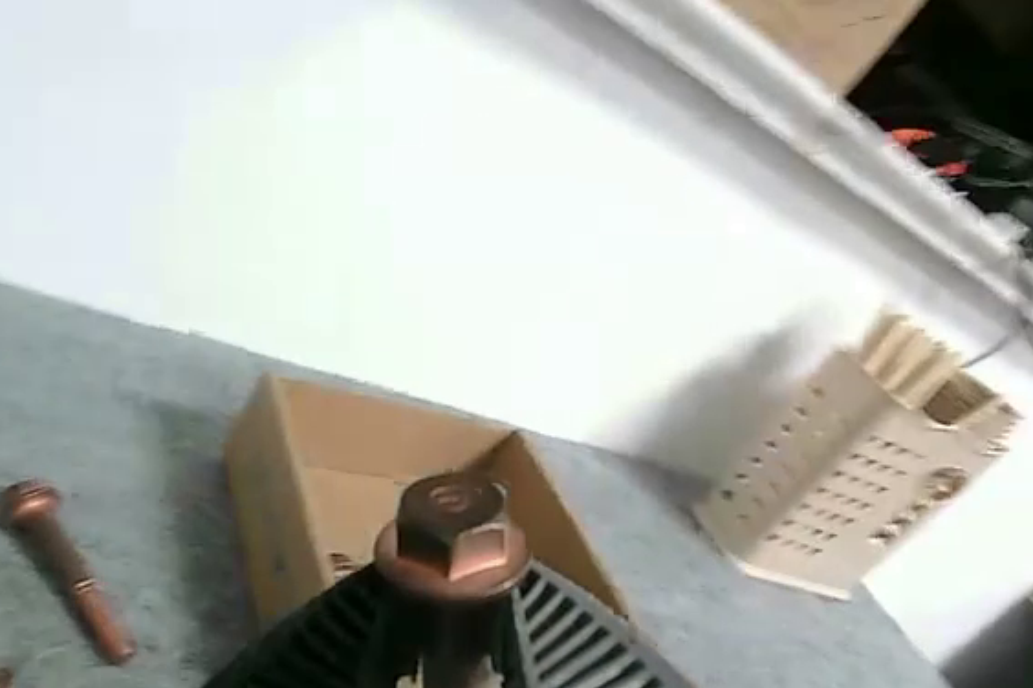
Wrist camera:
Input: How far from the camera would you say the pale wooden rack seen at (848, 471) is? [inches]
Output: 21.2 in
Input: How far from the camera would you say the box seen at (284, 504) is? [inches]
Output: 12.8 in
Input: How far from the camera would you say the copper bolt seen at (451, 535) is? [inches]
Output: 4.3 in
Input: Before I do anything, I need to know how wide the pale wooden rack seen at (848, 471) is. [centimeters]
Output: 12.2 cm
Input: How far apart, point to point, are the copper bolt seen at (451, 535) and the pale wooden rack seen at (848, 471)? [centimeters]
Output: 49.2 cm
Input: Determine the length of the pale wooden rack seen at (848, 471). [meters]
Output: 0.207 m
